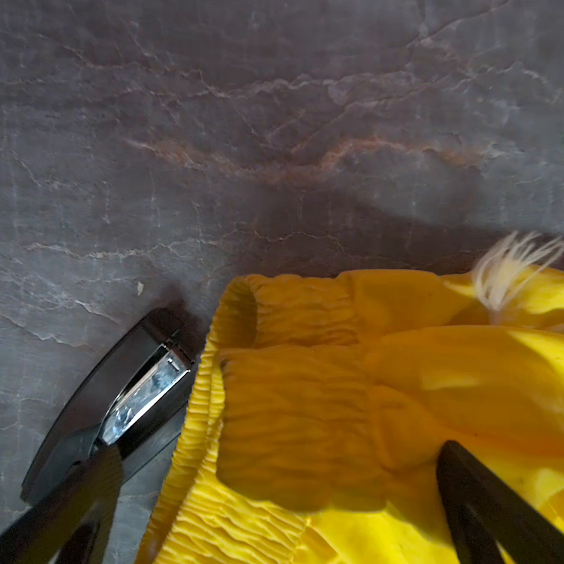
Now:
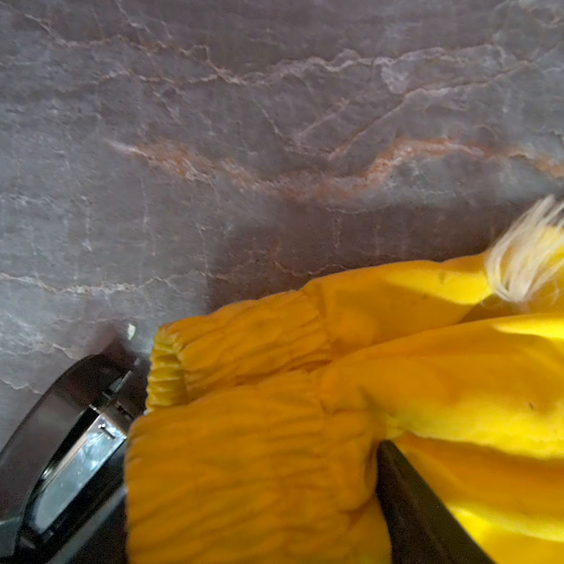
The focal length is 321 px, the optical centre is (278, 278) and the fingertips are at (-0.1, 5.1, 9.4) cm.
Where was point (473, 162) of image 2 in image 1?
[397, 154]
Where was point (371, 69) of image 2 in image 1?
[321, 87]
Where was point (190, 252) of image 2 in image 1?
[187, 223]
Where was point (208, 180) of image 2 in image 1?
[201, 168]
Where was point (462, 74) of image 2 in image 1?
[385, 92]
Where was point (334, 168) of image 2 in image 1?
[296, 159]
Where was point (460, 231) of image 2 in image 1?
[390, 205]
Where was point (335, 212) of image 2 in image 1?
[298, 192]
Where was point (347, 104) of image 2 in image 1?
[304, 113]
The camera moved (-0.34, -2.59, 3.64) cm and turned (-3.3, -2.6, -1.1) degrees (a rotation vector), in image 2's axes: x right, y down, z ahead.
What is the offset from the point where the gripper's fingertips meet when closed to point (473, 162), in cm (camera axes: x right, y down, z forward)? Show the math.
Match in image 1: (397, 154)
Lens distortion: small
Corrected for the turn = (397, 154) rotated by (3.3, 2.6, 1.1) degrees = (420, 132)
Parallax in x = 420 − 473 = -53 px
Pixels from centre = 420 − 278 = 142 px
Depth = (focal length × move right − pixels from centre × move ahead) ÷ parallax = (321 × (-0.34) − 142 × 3.64) ÷ (-53) = (-109.14 − 516.88) ÷ (-53) = -626.02 ÷ (-53) = 11.8 cm
Right of the camera ≈ 7.2 cm
Down from the camera ≈ -4.0 cm
From the fingertips = (right, down, depth) − fingertips = (7.2, -4.0, 11.8) − (-0.1, 5.1, 9.4) = (7.3, -9.1, 2.4) cm
Would the fingertips close on that exact spot? no
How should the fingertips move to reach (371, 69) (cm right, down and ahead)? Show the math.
Match in image 1: (321, 87)
Lens distortion: small
Corrected for the turn = (321, 87) rotated by (3.3, 2.6, 1.1) degrees = (342, 61)
Parallax in x = 342 − 371 = -29 px
Pixels from centre = 342 − 278 = 64 px
Depth = (focal length × move right − pixels from centre × move ahead) ÷ parallax = (321 × (-0.34) − 64 × 3.64) ÷ (-29) = (-109.14 − 232.96) ÷ (-29) = -342.1 ÷ (-29) = 11.8 cm
Right of the camera ≈ 3.4 cm
Down from the camera ≈ -7.2 cm
From the fingertips = (right, down, depth) − fingertips = (3.4, -7.2, 11.8) − (-0.1, 5.1, 9.4) = (3.5, -12.3, 2.4) cm
Would the fingertips close on that exact spot? no
